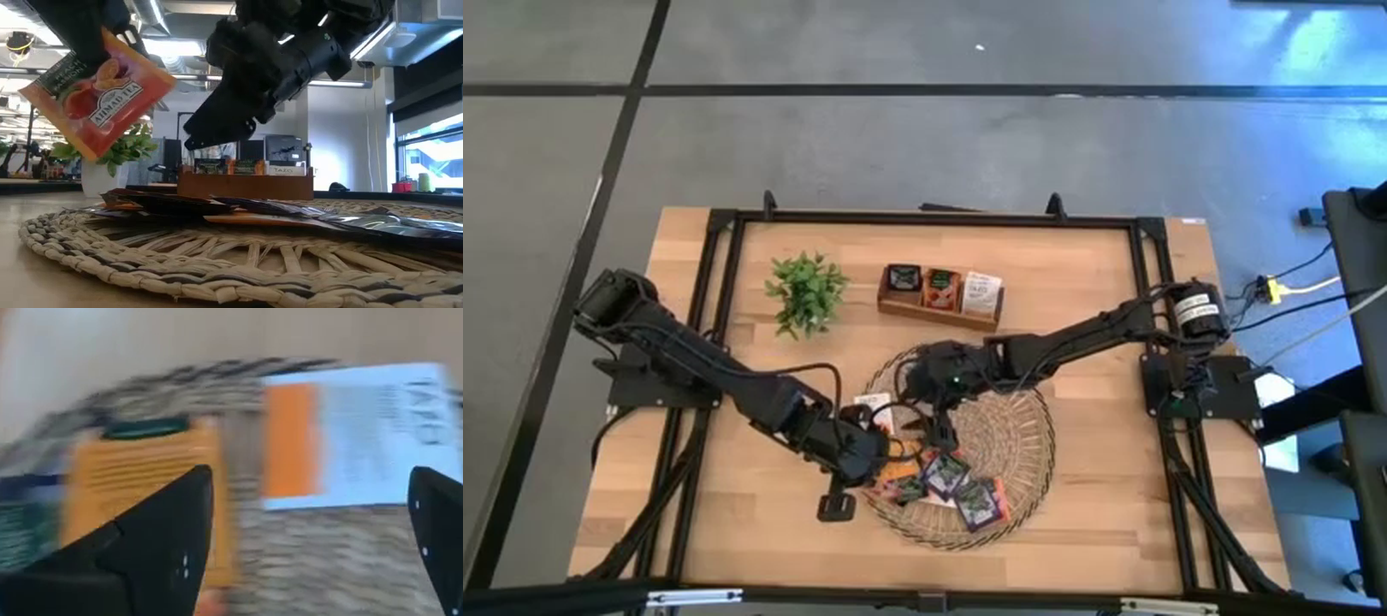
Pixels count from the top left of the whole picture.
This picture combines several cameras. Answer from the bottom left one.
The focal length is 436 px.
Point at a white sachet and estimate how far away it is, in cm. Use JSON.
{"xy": [362, 433], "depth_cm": 18.7}
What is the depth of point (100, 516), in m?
0.17
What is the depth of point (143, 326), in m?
0.25
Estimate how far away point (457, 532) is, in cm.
8.7
